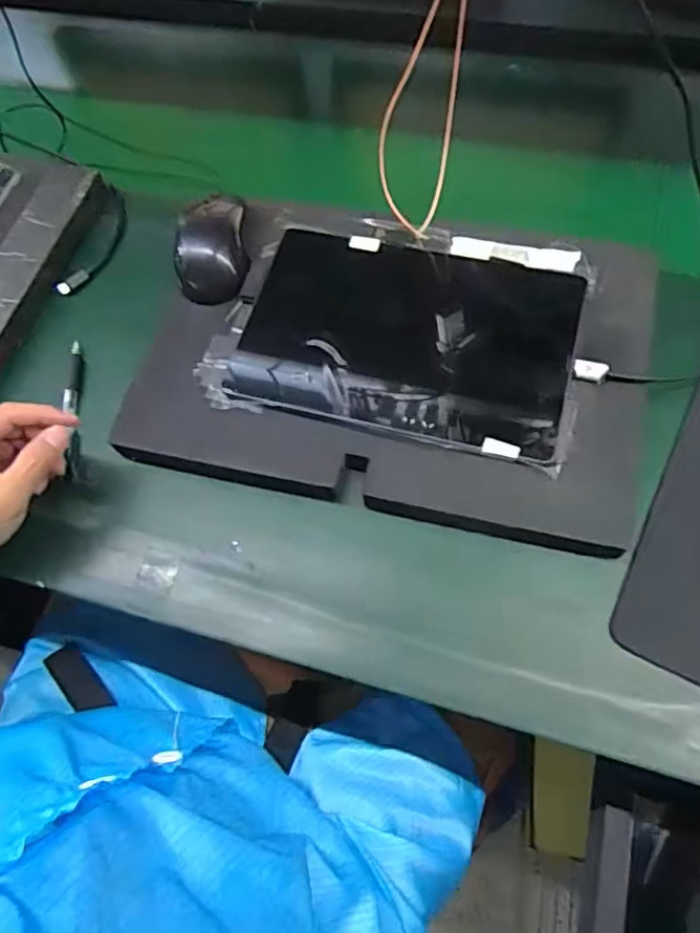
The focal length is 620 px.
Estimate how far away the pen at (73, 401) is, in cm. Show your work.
Edge pixels: (76, 340), (68, 477)
Real span across the view ≈ 11.4 cm
Span in pixels = √((76 - 68)² + (477 - 340)²) = 137 px
Depth = focal length × real span / span in pixels = 620 × 11.4 / 137 = 51.6 cm
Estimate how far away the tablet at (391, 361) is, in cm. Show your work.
Edge pixels: (208, 344), (564, 405)
Real span across the view ≈ 28.8 cm
Span in pixels = √((564 - 208)² + (405 - 344)²) = 361 px
Depth = focal length × real span / span in pixels = 620 × 28.8 / 361 = 49.5 cm
